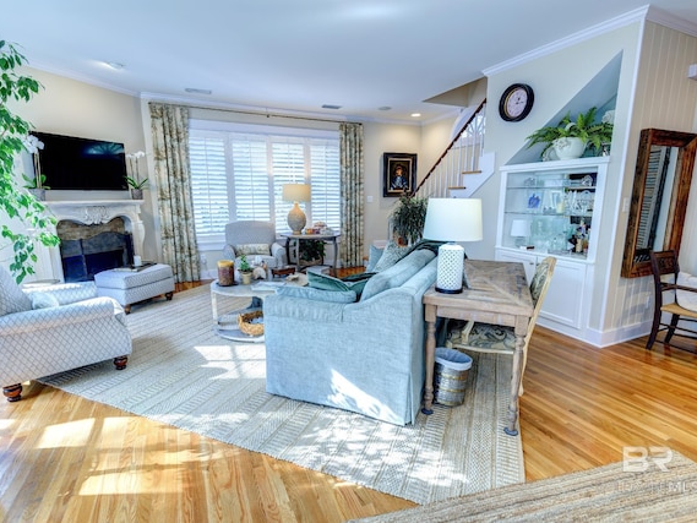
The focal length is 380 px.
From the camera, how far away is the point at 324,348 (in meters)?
2.32

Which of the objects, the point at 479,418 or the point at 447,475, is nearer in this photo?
the point at 447,475

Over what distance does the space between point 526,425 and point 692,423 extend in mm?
1023

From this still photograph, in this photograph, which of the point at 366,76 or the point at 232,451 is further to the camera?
the point at 366,76

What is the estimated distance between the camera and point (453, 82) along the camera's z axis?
4585 mm

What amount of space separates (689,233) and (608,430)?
2543 mm

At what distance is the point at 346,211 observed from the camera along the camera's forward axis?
6.76 metres

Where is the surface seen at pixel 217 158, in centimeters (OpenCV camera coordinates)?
(-200, -157, 572)

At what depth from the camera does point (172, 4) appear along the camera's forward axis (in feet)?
8.76

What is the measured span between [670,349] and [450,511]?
2940mm

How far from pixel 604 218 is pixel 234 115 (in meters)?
4.99

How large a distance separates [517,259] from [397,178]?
358 cm

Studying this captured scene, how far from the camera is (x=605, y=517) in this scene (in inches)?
64.3

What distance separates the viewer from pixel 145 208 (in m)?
5.31

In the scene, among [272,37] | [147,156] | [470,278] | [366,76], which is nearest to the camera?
[470,278]

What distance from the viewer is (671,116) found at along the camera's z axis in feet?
10.8

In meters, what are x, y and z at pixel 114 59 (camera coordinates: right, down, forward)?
(-2.38, -2.06, 3.81)

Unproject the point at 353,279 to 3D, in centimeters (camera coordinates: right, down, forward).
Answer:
(3, 13, 267)

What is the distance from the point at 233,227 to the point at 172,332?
6.93ft

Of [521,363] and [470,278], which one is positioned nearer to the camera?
[521,363]

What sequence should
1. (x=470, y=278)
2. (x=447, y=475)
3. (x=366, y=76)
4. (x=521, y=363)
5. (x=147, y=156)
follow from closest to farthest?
1. (x=447, y=475)
2. (x=521, y=363)
3. (x=470, y=278)
4. (x=366, y=76)
5. (x=147, y=156)

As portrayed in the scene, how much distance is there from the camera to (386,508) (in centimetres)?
166

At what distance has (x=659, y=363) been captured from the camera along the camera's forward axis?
10.1 ft
